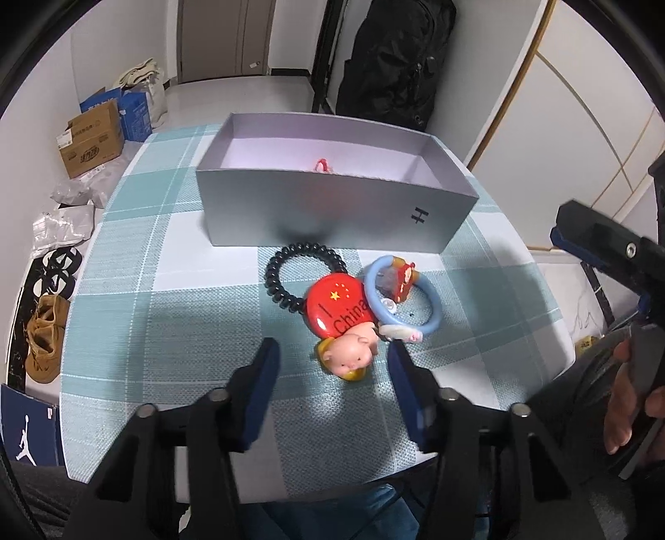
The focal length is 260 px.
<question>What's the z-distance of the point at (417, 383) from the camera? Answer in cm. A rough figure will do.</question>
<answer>approx. 8 cm</answer>
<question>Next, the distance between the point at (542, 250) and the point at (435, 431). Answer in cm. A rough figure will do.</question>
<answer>approx. 117 cm</answer>
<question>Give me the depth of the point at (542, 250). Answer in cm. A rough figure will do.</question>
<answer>approx. 82 cm</answer>
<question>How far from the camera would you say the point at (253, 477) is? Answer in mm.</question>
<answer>approx. 95 mm</answer>
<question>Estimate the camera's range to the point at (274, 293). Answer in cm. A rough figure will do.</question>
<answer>approx. 15 cm</answer>
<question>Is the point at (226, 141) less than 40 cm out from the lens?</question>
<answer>yep</answer>
